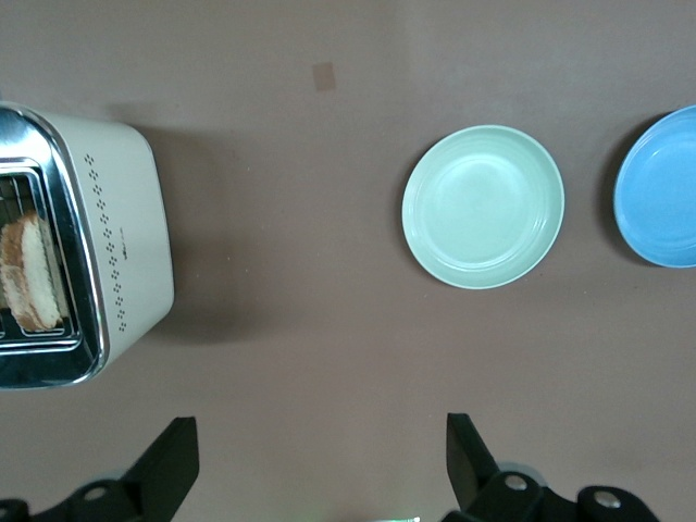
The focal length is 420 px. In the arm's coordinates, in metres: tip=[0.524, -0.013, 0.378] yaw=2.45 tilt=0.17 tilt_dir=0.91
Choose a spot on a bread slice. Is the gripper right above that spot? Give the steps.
Bread slice: pixel (25, 274)
Spot straight below the gripper: (341, 237)
Offset right in the image ≈ -0.252 m
Offset up in the image ≈ 0.013 m, ignoring height (the point only appears below the landing spot because of the viewpoint)
Image right, in the arm's axes = (cos(yaw), sin(yaw)) = (cos(2.45), sin(2.45)) = (-0.770, 0.638)
Image up, in the arm's axes = (-sin(yaw), cos(yaw)) = (-0.638, -0.770)
Move = offset right · image right + offset up · image up = -0.252 · (-0.770, 0.638) + 0.013 · (-0.638, -0.770) = (0.186, -0.171) m
New position = tip + move = (0.524, -0.013) + (0.186, -0.171) = (0.710, -0.184) m
Length of the move = √(0.186² + (-0.171)²) = 0.253 m
Lined up (within 0.02 m)? 0.253 ≥ 0.02, so no
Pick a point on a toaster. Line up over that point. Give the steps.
Toaster: pixel (78, 173)
Spot straight below the gripper: (341, 237)
Offset right in the image ≈ -0.217 m
Offset up in the image ≈ 0.091 m
Image right, in the arm's axes = (cos(yaw), sin(yaw)) = (cos(2.45), sin(2.45)) = (-0.770, 0.638)
Image up, in the arm's axes = (-sin(yaw), cos(yaw)) = (-0.638, -0.770)
Move = offset right · image right + offset up · image up = -0.217 · (-0.770, 0.638) + 0.091 · (-0.638, -0.770) = (0.109, -0.209) m
New position = tip + move = (0.524, -0.013) + (0.109, -0.209) = (0.633, -0.222) m
Length of the move = √(0.109² + (-0.209)²) = 0.236 m
Lined up to begin with (within 0.02 m)? 0.236 ≥ 0.02, so no
